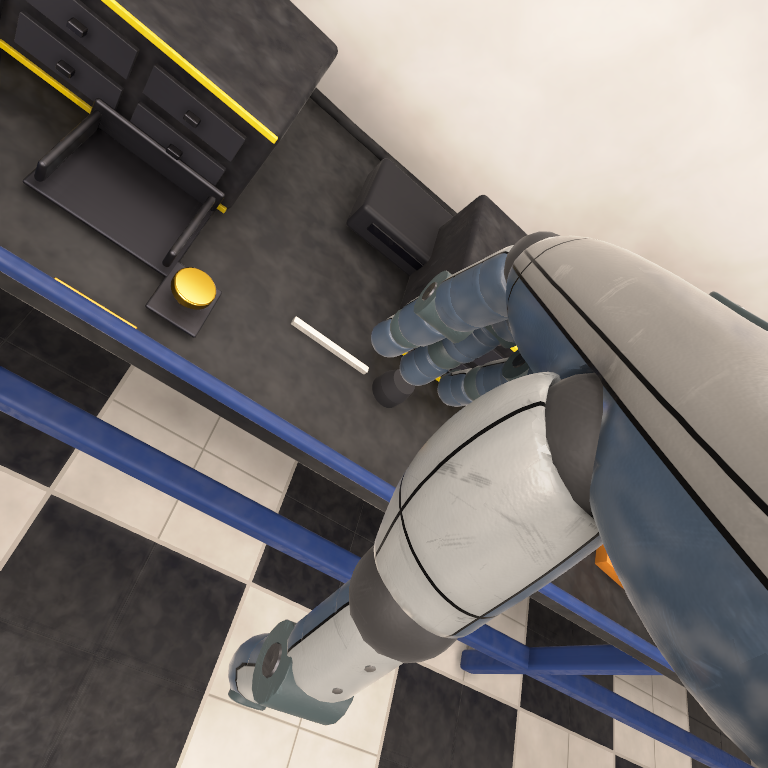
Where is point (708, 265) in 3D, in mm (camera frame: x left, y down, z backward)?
(-1155, -422, -2027)

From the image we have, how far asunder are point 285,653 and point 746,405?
0.318 ft

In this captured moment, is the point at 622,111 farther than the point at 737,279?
No

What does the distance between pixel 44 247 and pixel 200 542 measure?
1038 millimetres

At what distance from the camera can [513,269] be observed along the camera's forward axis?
4.73 inches

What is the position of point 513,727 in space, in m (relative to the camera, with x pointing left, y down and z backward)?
(-0.478, 1.268, -2.102)

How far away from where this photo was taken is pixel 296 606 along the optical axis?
1752mm

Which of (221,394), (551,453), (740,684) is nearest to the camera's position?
(740,684)

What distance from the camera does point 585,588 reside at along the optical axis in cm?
133.5

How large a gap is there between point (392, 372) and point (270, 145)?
1.509 ft

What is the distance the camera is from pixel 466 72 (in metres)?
1.716

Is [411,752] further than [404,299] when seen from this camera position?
Yes

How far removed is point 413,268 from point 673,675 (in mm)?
1237

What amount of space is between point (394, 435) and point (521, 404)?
105.7 cm

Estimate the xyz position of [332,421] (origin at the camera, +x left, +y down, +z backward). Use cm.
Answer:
(9.5, 6.9, -105.3)

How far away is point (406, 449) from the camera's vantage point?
3.748 feet

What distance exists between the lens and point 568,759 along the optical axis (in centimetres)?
221.1

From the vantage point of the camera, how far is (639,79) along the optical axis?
1619mm

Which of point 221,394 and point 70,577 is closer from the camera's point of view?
point 221,394

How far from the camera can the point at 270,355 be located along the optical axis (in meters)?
1.020

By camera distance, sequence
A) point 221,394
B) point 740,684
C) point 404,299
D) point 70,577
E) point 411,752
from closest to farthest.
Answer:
point 740,684 < point 221,394 < point 404,299 < point 70,577 < point 411,752

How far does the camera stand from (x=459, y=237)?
1202 millimetres

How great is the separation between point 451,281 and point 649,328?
0.269 feet
